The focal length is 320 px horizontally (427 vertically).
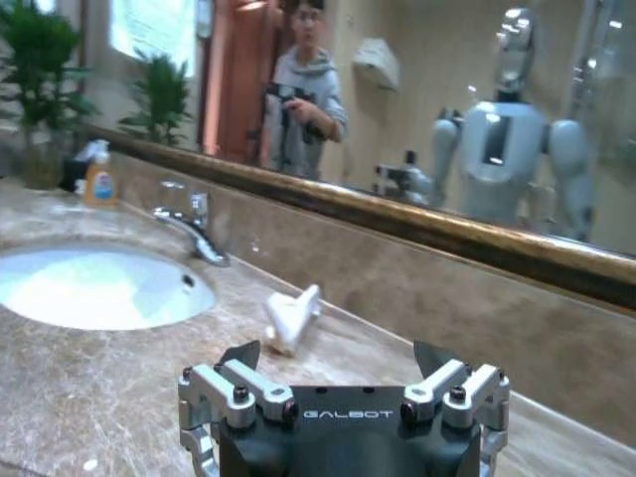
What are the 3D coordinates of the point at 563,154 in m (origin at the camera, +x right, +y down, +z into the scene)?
(0.802, -0.221, 1.052)

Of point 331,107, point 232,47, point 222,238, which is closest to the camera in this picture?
point 222,238

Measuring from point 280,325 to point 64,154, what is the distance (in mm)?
1122

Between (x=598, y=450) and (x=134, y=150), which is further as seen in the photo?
(x=134, y=150)

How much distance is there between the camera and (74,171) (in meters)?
1.136

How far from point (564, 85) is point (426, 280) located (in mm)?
2193

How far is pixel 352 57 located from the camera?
2372mm

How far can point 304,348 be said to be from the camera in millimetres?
483

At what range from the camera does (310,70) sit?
1.746 m

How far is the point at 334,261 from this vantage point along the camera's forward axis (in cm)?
65.0

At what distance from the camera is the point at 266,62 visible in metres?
2.283

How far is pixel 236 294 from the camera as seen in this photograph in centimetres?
64.2

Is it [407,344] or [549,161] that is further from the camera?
[549,161]

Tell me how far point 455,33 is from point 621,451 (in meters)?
2.680

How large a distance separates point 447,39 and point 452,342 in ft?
8.502

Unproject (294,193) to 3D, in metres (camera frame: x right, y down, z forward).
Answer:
(-0.052, -0.082, 0.693)

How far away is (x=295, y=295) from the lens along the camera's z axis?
68.0 centimetres

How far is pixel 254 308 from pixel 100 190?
0.829 metres

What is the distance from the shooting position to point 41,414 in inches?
12.05

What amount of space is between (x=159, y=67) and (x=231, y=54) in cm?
130.4

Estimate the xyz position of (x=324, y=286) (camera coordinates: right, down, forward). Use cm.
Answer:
(1.1, 6.4, 66.7)

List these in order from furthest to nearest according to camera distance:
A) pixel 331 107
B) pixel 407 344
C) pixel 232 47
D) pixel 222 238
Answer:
pixel 232 47, pixel 331 107, pixel 222 238, pixel 407 344

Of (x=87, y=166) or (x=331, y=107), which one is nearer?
(x=87, y=166)
